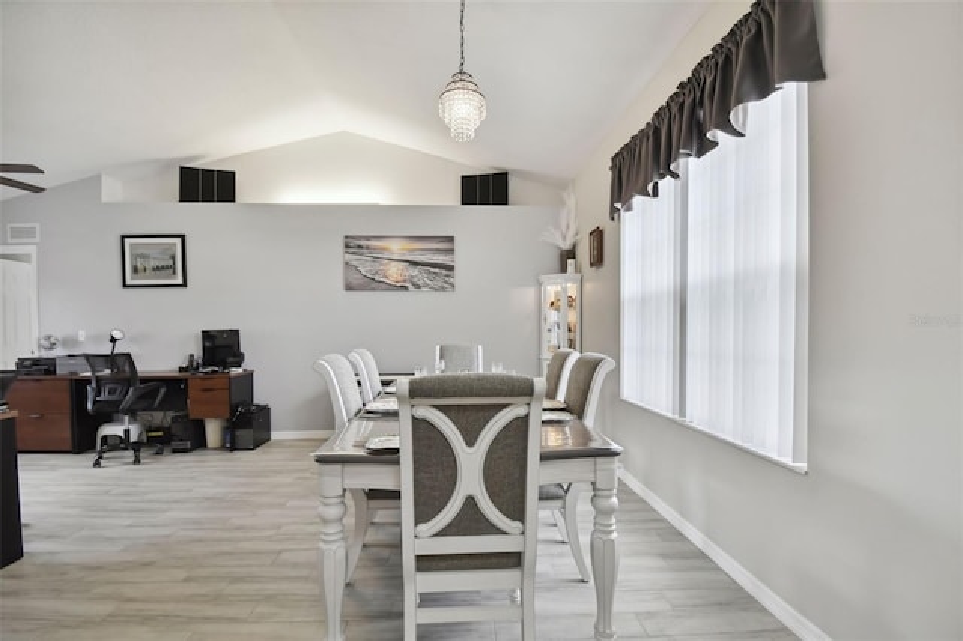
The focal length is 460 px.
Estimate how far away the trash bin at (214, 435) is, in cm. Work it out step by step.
Endpoints: (214, 418), (214, 449)
Real span: about 32.1 cm
Apparent span = 449 - 418 = 31 px
Depth = focal length * real span / apparent span = 460 * 32.1 / 31 = 476.3 cm
